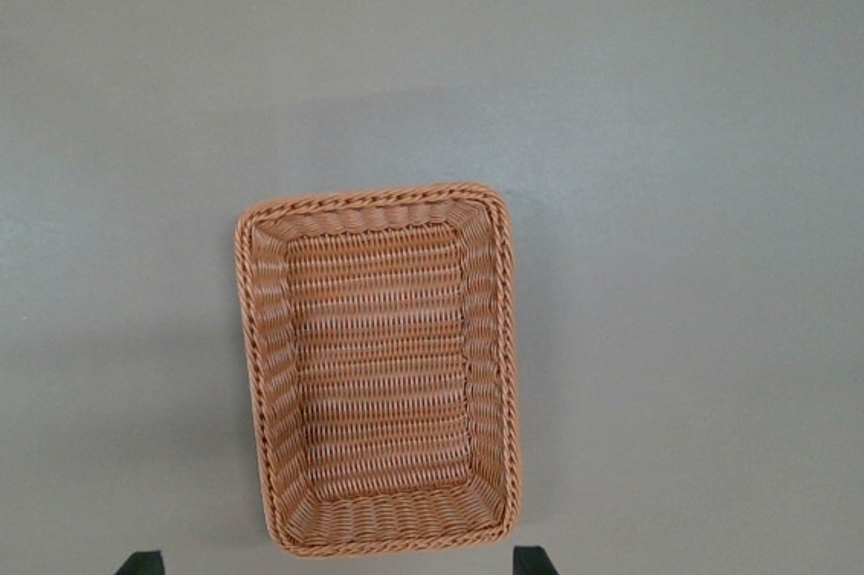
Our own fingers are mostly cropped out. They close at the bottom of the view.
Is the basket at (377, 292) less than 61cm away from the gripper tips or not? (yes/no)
Yes
